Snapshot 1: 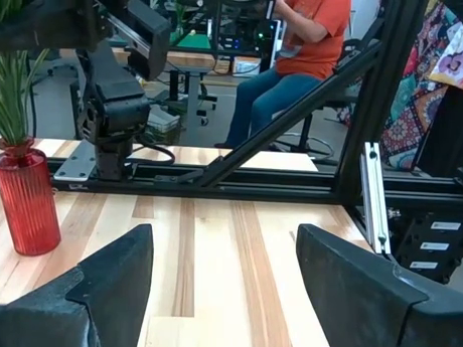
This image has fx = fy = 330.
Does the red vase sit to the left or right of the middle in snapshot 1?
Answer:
left
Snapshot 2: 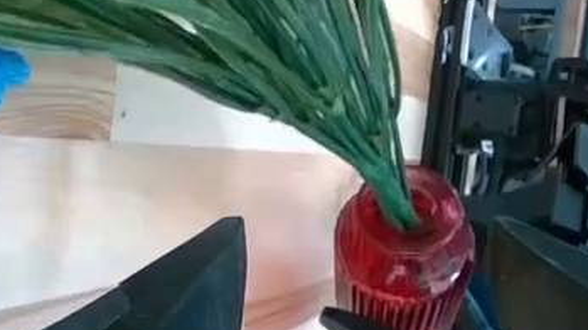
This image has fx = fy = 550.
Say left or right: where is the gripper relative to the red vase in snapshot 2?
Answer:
left
